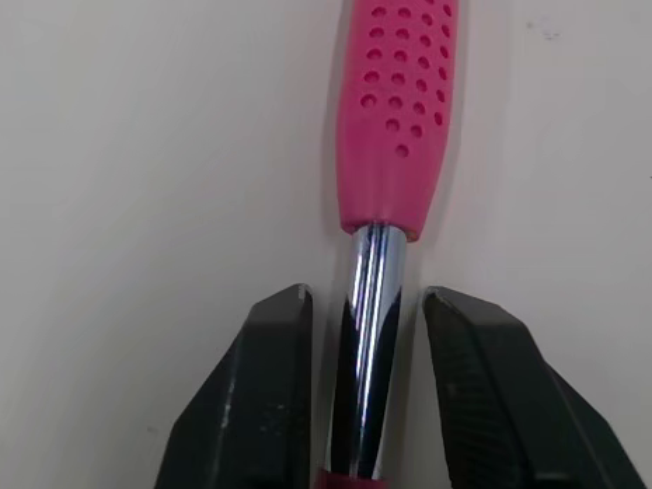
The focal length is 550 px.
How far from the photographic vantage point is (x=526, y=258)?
0.107 metres

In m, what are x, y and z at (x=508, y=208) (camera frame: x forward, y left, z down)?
(0.110, -0.037, -0.007)

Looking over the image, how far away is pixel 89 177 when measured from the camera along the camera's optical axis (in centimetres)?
11.0

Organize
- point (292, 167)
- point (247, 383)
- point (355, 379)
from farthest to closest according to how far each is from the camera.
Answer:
1. point (292, 167)
2. point (355, 379)
3. point (247, 383)

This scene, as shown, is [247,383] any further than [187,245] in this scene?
No

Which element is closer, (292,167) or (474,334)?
(474,334)

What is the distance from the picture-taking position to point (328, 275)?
10.4 centimetres

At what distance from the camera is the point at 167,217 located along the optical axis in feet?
0.353

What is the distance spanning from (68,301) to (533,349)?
0.270 ft

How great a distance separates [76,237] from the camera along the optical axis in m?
0.106

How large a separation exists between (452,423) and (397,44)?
0.068m

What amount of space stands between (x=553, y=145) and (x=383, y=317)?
0.184ft

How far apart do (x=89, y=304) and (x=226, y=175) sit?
0.036 metres

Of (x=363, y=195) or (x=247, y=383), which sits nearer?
(x=247, y=383)

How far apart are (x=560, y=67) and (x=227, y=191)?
0.078 metres

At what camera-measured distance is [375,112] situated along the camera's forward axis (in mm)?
98

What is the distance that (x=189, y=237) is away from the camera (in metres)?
0.106

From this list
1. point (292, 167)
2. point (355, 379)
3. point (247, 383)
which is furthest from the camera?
point (292, 167)

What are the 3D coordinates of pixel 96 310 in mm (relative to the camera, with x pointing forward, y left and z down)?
(102, 43, 12)

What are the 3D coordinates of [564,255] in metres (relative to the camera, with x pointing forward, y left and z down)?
(0.107, -0.047, 0.002)

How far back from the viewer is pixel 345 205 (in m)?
0.098

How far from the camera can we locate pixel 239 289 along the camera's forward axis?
103mm
